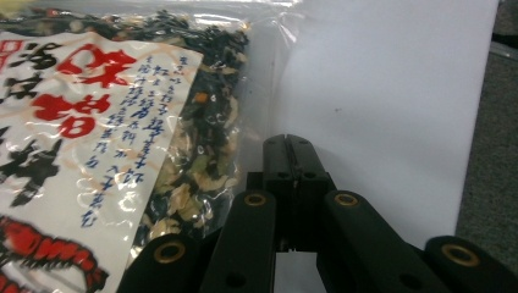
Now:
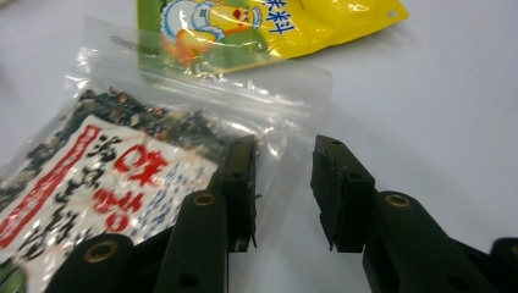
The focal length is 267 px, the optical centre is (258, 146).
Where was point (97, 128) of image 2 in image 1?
moved
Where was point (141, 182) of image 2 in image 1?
moved
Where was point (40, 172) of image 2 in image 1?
out of view
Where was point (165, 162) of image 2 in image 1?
moved
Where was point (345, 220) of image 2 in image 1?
on the gripper
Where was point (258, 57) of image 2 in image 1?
out of view
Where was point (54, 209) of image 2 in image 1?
out of view
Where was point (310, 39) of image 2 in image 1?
out of view
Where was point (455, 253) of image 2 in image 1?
on the gripper
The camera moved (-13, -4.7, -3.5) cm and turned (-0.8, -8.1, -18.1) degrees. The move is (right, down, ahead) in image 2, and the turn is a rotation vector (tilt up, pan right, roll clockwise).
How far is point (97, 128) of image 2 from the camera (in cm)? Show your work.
In image 1: it moved, so can't triangulate
Depth ≈ 16.9 cm
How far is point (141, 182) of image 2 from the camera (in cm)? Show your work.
In image 1: it moved, so can't triangulate
Depth ≈ 14.7 cm
